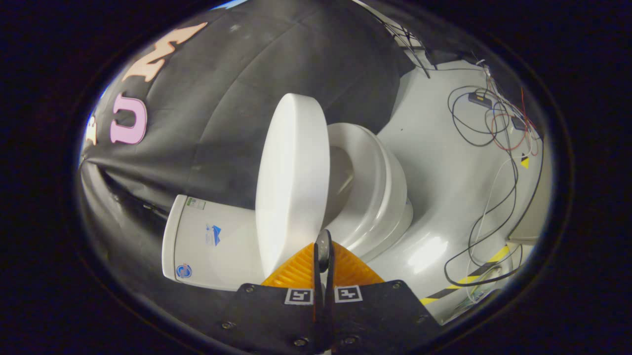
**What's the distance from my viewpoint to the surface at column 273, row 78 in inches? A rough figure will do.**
18

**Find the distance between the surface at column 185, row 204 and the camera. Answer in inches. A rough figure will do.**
16

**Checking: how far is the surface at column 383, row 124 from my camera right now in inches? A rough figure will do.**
29

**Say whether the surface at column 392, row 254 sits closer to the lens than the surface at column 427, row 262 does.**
No

